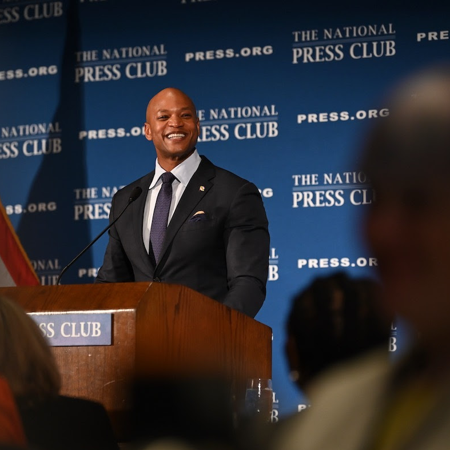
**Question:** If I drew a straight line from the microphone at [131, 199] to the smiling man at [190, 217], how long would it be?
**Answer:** About 2.4 ft.

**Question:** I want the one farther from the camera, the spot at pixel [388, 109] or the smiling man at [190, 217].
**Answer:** The smiling man at [190, 217].

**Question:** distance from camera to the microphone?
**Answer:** About 10.4 ft.

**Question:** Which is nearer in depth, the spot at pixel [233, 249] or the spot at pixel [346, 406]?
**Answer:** The spot at pixel [346, 406].

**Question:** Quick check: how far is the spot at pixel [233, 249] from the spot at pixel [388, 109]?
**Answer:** About 8.6 ft.

